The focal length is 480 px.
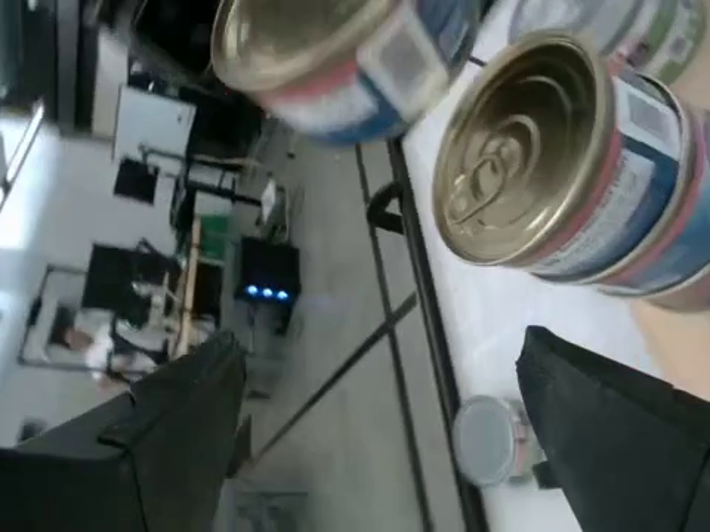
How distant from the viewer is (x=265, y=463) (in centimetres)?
398.0

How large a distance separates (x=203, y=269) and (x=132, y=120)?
69.96 inches

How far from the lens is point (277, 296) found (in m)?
4.10

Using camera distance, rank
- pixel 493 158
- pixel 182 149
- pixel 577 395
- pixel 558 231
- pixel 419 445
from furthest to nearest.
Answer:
pixel 182 149 > pixel 419 445 > pixel 493 158 > pixel 558 231 > pixel 577 395

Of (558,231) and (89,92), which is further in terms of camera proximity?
(89,92)

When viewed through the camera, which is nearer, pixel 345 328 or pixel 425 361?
pixel 425 361

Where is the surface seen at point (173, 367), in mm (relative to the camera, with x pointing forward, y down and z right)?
(83, 18, -32)

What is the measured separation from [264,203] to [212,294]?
1.52m

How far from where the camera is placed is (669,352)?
0.33 metres

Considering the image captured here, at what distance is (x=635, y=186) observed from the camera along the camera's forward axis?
0.15 meters

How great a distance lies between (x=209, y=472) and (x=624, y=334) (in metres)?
0.42

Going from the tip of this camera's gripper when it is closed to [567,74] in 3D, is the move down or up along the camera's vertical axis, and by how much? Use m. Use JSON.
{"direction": "up", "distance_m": 0.084}

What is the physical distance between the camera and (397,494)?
2189 millimetres

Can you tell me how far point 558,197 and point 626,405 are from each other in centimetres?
9.8

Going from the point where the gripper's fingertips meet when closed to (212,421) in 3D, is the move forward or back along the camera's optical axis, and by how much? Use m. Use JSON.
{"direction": "back", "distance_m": 0.028}

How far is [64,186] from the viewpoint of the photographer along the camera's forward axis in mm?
4552

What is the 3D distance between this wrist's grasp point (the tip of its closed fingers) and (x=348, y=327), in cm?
298.9

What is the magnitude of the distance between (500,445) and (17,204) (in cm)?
517.2

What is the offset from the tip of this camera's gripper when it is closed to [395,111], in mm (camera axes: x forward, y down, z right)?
(65, -76, 9)

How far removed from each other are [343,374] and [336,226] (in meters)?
1.19

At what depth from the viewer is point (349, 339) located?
301.3cm

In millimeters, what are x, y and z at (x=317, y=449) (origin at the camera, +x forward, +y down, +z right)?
(3097, 1202, -250)

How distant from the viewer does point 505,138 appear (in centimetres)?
18.5

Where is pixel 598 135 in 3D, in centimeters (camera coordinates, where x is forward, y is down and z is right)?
(14.6, -3.9, 7.3)

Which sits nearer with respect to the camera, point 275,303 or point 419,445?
point 419,445

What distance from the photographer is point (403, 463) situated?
2.19m

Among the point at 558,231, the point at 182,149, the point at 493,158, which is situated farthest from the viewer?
the point at 182,149
